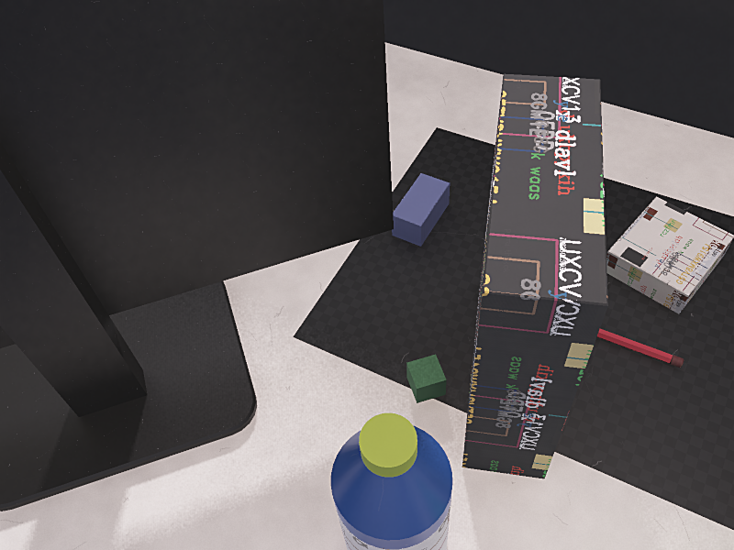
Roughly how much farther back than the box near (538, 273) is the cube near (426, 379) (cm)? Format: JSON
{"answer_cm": 19.3}
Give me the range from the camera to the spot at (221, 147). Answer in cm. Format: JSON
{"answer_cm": 44.3}
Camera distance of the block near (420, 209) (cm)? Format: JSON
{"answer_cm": 65.0}
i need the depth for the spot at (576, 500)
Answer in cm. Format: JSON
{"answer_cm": 51.1}
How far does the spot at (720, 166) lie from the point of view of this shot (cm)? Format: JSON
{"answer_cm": 70.2}
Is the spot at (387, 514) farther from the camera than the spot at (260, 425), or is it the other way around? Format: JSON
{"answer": "spot at (260, 425)"}
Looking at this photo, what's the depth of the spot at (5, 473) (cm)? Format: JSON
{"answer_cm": 54.0}
